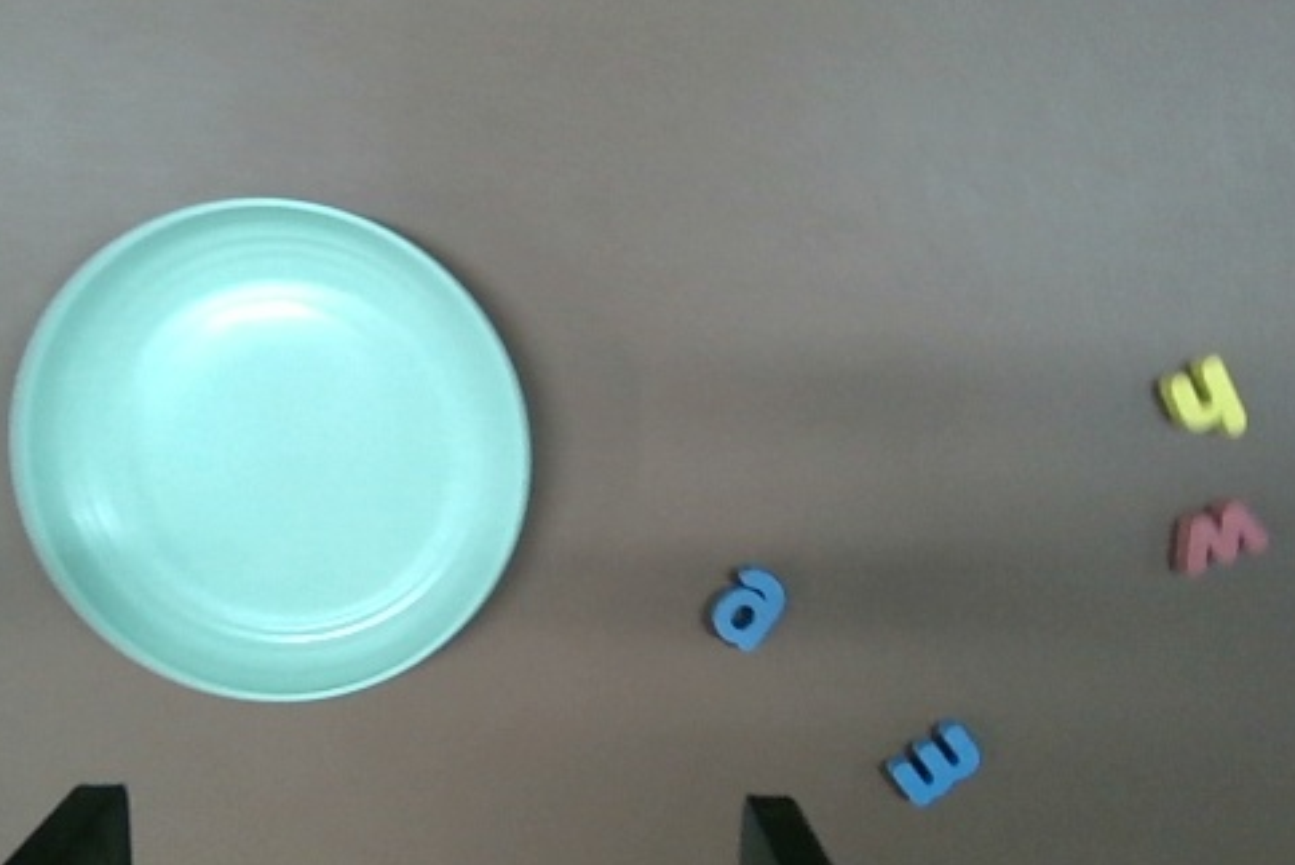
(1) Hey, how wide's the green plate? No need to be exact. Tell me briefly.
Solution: Close to 199 millimetres.
